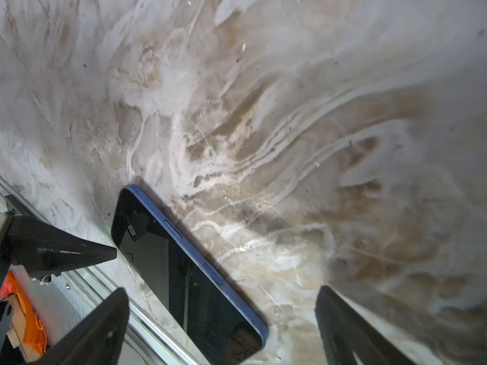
[request] For the fingertips to meet the phone, what sideways, vertical and forward/back shift is required? No need to be exact. Spell it out.
[reply] one millimetre left, fifty-nine millimetres down, twenty-four millimetres forward
